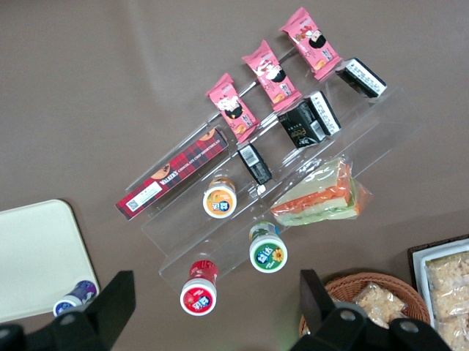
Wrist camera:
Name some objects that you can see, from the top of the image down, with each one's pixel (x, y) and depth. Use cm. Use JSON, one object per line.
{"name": "pink snack packet", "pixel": [300, 28], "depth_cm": 50.7}
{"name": "small black box", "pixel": [358, 76], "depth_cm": 45.0}
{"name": "pink snack packet", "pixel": [283, 94], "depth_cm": 53.0}
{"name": "small black box", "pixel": [317, 102], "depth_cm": 45.6}
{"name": "pink snack packet", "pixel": [241, 121], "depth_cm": 53.9}
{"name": "small black box", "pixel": [300, 122], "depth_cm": 46.8}
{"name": "red plaid box", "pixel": [213, 142], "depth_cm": 50.3}
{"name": "small black box", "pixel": [248, 153], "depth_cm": 47.2}
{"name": "wrapped sandwich", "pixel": [330, 191], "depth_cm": 38.5}
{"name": "clear plastic display rack", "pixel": [178, 224], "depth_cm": 63.5}
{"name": "white plastic bottle", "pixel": [267, 252], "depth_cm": 41.0}
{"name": "white tray", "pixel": [43, 255], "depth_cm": 66.4}
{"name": "white tray", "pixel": [420, 257], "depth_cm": 61.7}
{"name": "wrapped rice snack", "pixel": [447, 273], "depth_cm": 59.0}
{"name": "brown wicker basket", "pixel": [345, 288], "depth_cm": 65.2}
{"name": "wrapped rice snack", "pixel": [455, 301], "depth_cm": 60.5}
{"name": "wrapped rice snack", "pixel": [381, 306], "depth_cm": 63.2}

